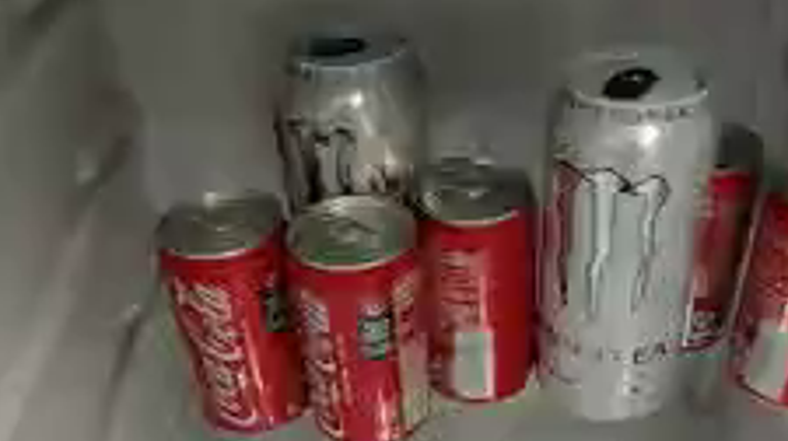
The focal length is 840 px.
Can you estimate how wide the tall silver can at <628, 246> actually is?
A: 2.3 inches
B: 1.2 inches

A

Give me a length estimate for the tall silver can at <628, 246>.
A: 6.1 inches
B: 3.1 inches
C: 0.8 inches
D: 1.6 inches

A

Need depth of the tall silver can at <628, 246> from the camera.
A: 6.9 inches
B: 12.5 inches
C: 22.6 inches

B

